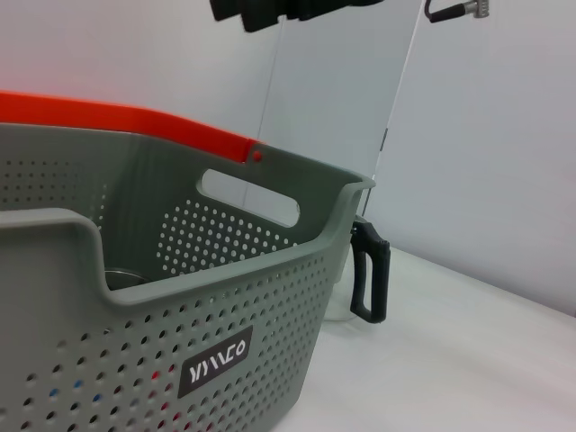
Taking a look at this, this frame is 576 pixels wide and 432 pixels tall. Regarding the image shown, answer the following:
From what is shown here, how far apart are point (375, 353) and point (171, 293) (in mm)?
393

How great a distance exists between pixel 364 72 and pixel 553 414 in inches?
21.97

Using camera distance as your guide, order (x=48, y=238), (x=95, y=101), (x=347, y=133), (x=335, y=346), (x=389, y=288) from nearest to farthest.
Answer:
(x=48, y=238) → (x=95, y=101) → (x=335, y=346) → (x=389, y=288) → (x=347, y=133)

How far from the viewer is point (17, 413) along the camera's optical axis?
0.646 feet

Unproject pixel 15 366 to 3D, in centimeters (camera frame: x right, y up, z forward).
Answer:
(-9.1, -5.0, 18.9)

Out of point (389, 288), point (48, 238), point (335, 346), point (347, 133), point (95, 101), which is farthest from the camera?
point (347, 133)

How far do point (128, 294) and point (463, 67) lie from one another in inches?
33.83

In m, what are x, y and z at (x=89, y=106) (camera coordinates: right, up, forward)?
(-0.164, 0.096, 0.470)

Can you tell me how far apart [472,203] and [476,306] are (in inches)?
8.78

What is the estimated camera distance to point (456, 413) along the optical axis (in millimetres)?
499

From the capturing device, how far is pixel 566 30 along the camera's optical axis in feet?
2.799

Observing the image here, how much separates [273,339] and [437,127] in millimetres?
724

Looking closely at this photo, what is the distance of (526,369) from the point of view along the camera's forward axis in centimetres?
62.6

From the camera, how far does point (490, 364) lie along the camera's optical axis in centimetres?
61.5

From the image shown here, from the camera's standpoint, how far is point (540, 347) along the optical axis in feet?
2.294

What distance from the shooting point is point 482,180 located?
93.6cm

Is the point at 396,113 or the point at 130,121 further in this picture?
the point at 396,113

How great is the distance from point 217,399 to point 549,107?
2.571ft

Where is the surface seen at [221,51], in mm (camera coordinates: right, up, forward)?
(-66, 183, 601)

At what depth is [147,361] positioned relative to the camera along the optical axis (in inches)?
9.53

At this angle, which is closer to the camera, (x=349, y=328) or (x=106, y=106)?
(x=106, y=106)

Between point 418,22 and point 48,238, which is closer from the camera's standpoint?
point 48,238

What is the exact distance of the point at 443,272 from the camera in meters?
0.925
